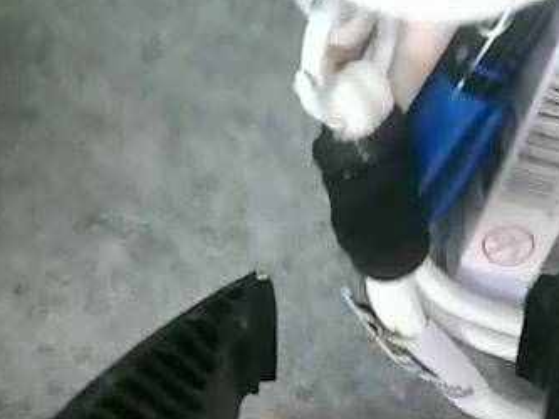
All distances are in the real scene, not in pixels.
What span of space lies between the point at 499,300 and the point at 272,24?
7.6cm

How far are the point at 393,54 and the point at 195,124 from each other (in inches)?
1.65

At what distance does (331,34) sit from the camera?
12.7 cm

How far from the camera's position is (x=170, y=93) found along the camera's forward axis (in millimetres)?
146

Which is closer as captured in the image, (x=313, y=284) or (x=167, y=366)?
(x=167, y=366)

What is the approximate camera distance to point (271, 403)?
20.1 cm

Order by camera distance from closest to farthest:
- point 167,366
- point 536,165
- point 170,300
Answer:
1. point 167,366
2. point 536,165
3. point 170,300

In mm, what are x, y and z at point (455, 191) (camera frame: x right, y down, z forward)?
(36, -4, 152)

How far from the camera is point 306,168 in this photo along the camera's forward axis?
0.502ft

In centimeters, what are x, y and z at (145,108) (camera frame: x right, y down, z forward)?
(-2.6, -2.0, 14.9)

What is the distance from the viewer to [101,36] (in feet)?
0.463

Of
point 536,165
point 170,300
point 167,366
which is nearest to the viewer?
point 167,366

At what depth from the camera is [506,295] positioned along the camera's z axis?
0.522 feet

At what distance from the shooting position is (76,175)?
0.162m

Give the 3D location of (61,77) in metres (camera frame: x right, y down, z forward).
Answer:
(-0.041, -0.025, 0.148)

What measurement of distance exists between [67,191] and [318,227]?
0.053m

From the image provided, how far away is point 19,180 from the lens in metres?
0.165

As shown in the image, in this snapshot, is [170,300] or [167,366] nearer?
[167,366]

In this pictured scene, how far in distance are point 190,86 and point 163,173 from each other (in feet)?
0.072

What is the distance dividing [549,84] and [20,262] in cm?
12.2

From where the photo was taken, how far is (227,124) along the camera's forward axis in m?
0.149

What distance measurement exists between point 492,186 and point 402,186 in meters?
0.020

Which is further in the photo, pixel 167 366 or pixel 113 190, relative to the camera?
pixel 113 190
